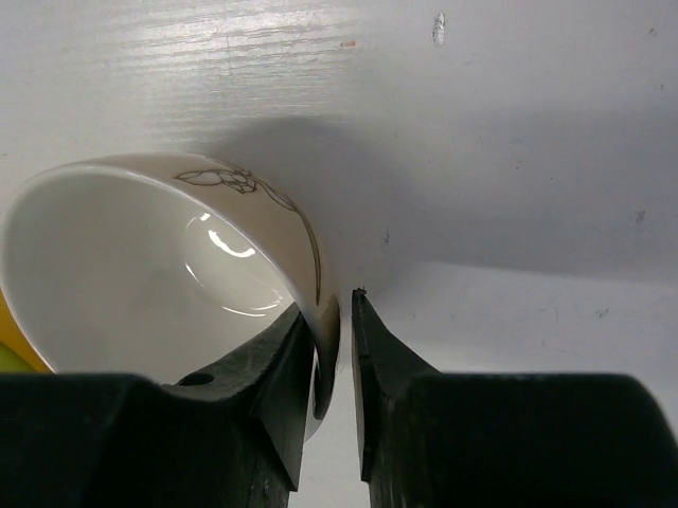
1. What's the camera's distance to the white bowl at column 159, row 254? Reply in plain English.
The range from the camera to the white bowl at column 159, row 254 is 178 millimetres.
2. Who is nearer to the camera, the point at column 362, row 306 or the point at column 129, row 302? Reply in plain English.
Comparing the point at column 362, row 306 and the point at column 129, row 302, the smaller distance from the camera belongs to the point at column 362, row 306.
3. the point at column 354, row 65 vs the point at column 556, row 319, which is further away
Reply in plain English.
Of the point at column 354, row 65 and the point at column 556, row 319, the more remote from the camera is the point at column 556, row 319.
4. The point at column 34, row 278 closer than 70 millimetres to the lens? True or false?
false
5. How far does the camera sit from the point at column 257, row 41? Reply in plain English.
Measured from the camera, the point at column 257, row 41 is 138 millimetres away.
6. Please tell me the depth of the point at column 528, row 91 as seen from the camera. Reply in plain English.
In this image, the depth of the point at column 528, row 91 is roughly 125 millimetres.
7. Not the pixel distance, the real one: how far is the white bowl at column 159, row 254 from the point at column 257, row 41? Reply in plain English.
A straight line from the white bowl at column 159, row 254 to the point at column 257, row 41 would be 96 millimetres long.
